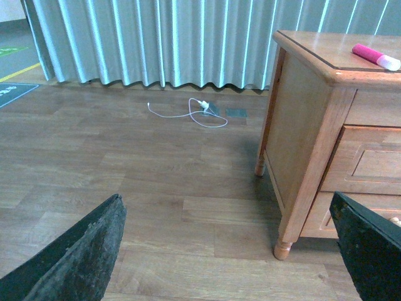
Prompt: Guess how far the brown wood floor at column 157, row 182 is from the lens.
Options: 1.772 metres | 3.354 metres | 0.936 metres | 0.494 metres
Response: 0.936 metres

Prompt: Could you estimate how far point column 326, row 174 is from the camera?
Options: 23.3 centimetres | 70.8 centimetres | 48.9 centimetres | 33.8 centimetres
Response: 48.9 centimetres

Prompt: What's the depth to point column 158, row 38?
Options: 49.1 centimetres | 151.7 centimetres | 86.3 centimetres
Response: 151.7 centimetres

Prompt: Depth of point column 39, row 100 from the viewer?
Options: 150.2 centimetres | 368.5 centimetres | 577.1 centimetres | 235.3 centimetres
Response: 150.2 centimetres

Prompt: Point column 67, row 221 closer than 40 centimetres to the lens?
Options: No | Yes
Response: No

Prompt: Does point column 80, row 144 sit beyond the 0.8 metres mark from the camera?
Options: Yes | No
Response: Yes

